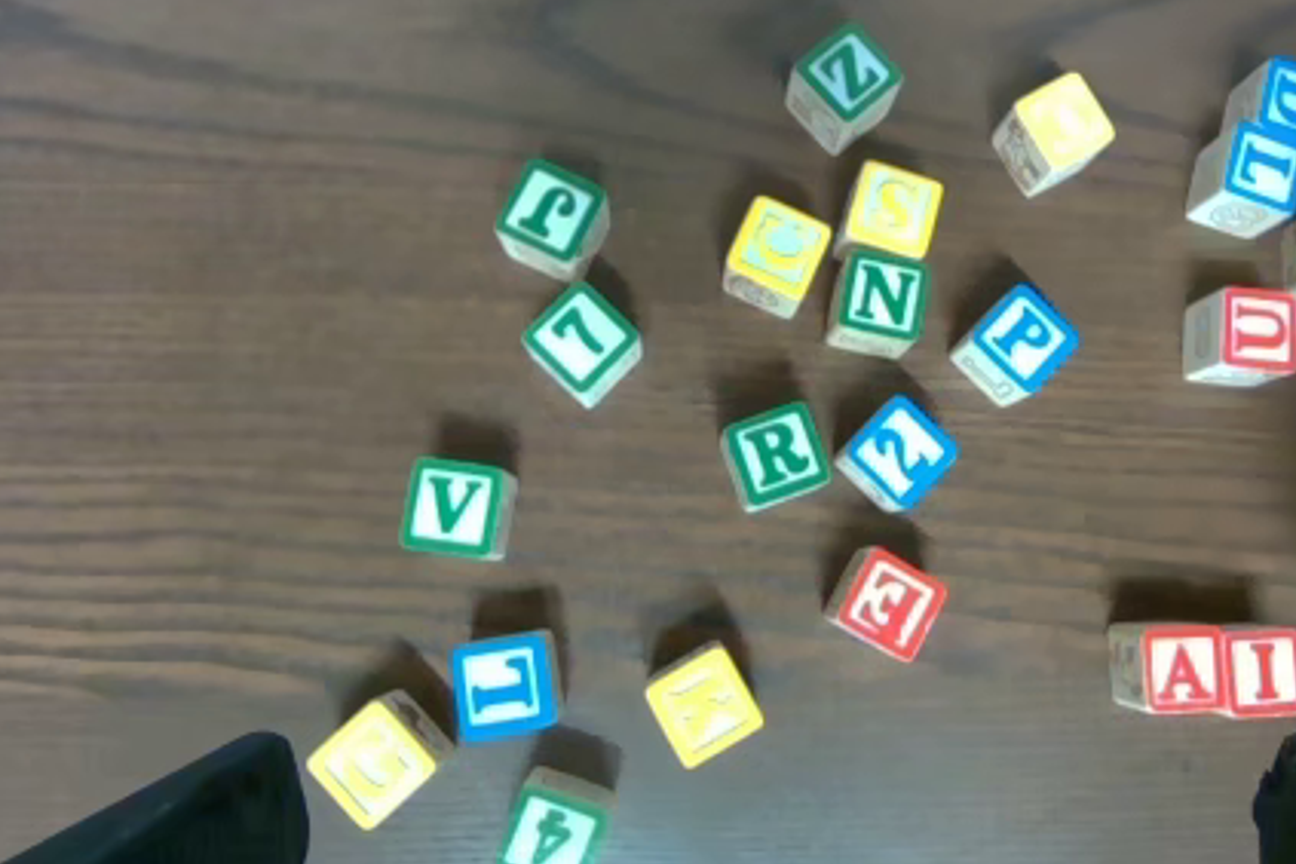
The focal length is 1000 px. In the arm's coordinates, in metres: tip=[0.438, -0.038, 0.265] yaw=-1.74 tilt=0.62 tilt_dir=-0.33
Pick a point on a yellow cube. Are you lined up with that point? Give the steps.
Yellow cube: at (700, 700)
Spot straight below the gripper: (684, 656)
Offset right in the image: about 0.006 m
Offset up in the image: about -0.014 m
Image right, in the arm's axes = (cos(yaw), sin(yaw)) = (cos(-1.74), sin(-1.74)) = (-0.168, -0.986)
Image up, in the arm's axes = (-sin(yaw), cos(yaw)) = (0.986, -0.168)
Move = offset right * image right + offset up * image up = 0.006 * (-0.168, -0.986) + (-0.014) * (0.986, -0.168) = (-0.015, -0.004) m
Goal = tip + move = (0.438, -0.038) + (-0.015, -0.004) = (0.423, -0.042) m
Distance to move = sqrt((-0.015)^2 + (-0.004)^2) = 0.016 m
Lined up (within 0.02 m)? 0.016 < 0.02, so yes
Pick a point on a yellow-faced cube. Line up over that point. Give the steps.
Yellow-faced cube: at (899, 197)
Spot straight below the gripper: (684, 656)
Offset right in the image: about 0.074 m
Offset up in the image: about 0.163 m
Image right, in the arm's axes = (cos(yaw), sin(yaw)) = (cos(-1.74), sin(-1.74)) = (-0.168, -0.986)
Image up, in the arm's axes = (-sin(yaw), cos(yaw)) = (0.986, -0.168)
Move = offset right * image right + offset up * image up = 0.074 * (-0.168, -0.986) + 0.163 * (0.986, -0.168) = (0.148, -0.100) m
Goal = tip + move = (0.438, -0.038) + (0.148, -0.100) = (0.586, -0.138) m
Distance to move = sqrt(0.148^2 + (-0.100)^2) = 0.179 m
Already lined up (within 0.02 m)? 0.179 >= 0.02, so no
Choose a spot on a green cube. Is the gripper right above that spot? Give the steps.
Green cube: at (553, 228)
Spot straight below the gripper: (684, 656)
Offset right in the image: about -0.048 m
Offset up in the image: about 0.145 m
Image right, in the arm's axes = (cos(yaw), sin(yaw)) = (cos(-1.74), sin(-1.74)) = (-0.168, -0.986)
Image up, in the arm's axes = (-sin(yaw), cos(yaw)) = (0.986, -0.168)
Move = offset right * image right + offset up * image up = -0.048 * (-0.168, -0.986) + 0.145 * (0.986, -0.168) = (0.151, 0.023) m
Goal = tip + move = (0.438, -0.038) + (0.151, 0.023) = (0.589, -0.015) m
Distance to move = sqrt(0.151^2 + 0.023^2) = 0.153 m
Lined up (within 0.02 m)? 0.153 >= 0.02, so no
